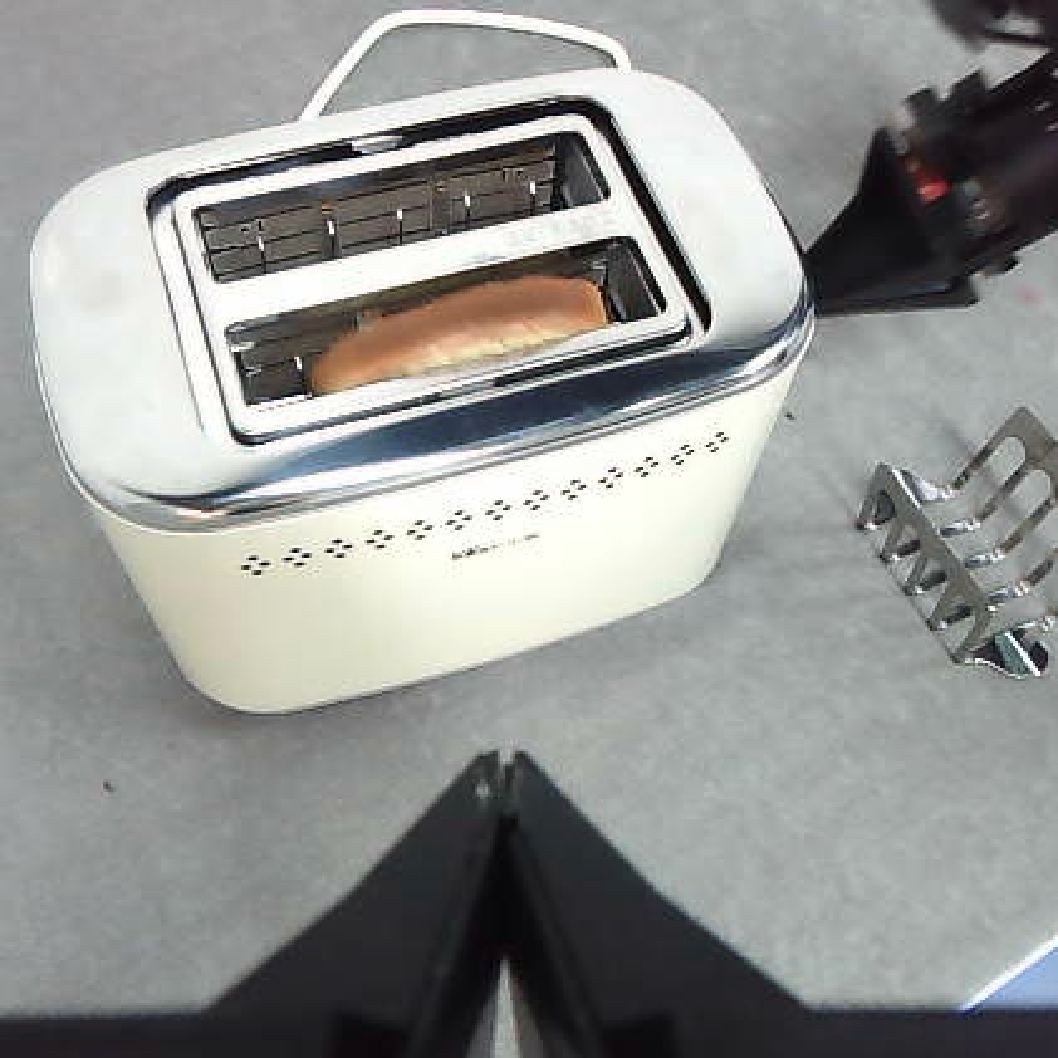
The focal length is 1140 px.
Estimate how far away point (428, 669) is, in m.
0.467
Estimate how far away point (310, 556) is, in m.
0.357
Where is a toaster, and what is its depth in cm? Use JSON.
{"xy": [400, 531], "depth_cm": 36.0}
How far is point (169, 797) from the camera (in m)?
0.470
